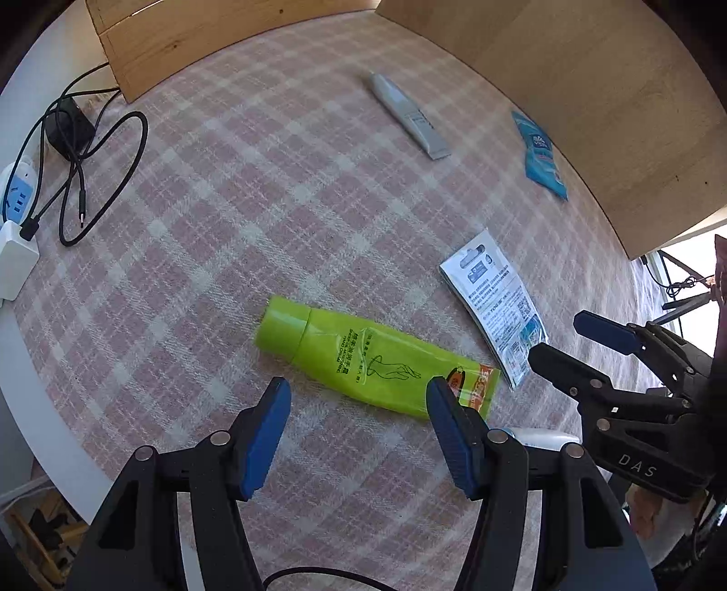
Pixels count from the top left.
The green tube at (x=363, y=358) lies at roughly 5.0 in from the camera.
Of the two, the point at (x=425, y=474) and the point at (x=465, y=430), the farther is the point at (x=425, y=474).
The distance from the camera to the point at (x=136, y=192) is 4.7 in.
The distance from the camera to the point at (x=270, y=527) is 4.4 in.
